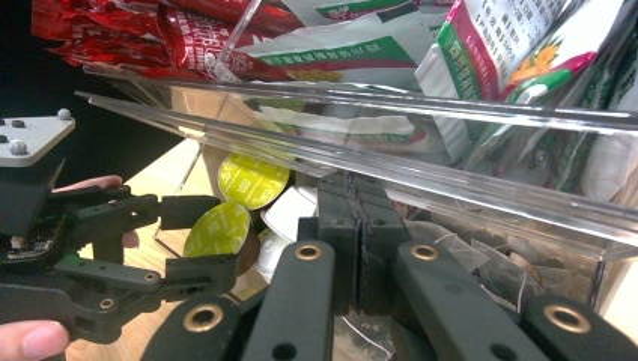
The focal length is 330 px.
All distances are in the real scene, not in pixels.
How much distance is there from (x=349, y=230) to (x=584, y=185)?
3.20 inches

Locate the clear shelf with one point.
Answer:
[452, 181]

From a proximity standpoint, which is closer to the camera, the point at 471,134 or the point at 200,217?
the point at 471,134

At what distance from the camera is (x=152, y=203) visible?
0.723ft

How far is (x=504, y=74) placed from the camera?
10.2cm

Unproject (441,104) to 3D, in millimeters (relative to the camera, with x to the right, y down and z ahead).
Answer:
(27, -17, 72)

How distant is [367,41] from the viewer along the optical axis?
10.0cm

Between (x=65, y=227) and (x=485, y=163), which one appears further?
(x=65, y=227)

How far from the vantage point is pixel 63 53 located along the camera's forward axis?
165 millimetres

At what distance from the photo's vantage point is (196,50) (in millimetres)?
117

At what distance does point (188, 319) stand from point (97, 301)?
121mm

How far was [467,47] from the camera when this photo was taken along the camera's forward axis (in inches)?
3.45

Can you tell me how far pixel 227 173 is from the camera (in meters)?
0.25

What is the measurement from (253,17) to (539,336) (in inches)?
5.15

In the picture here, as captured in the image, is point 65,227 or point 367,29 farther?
point 65,227

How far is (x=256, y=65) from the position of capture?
13.3 centimetres

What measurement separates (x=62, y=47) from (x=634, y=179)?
23.9 centimetres

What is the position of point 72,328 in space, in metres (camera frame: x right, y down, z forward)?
(-0.107, 0.065, 0.142)
